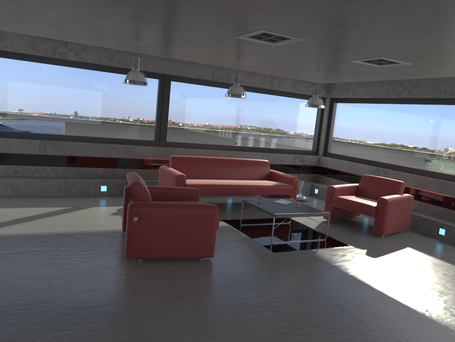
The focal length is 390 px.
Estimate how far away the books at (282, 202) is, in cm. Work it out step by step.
Opposite edges: (273, 200), (292, 203)
True size ≈ 31.9 cm
Size in pixels = √((292 - 273)² + (203 - 200)²) = 19 px
Depth = focal length × true size / size in pixels = 390 × 31.9 / 19 = 654.8 cm
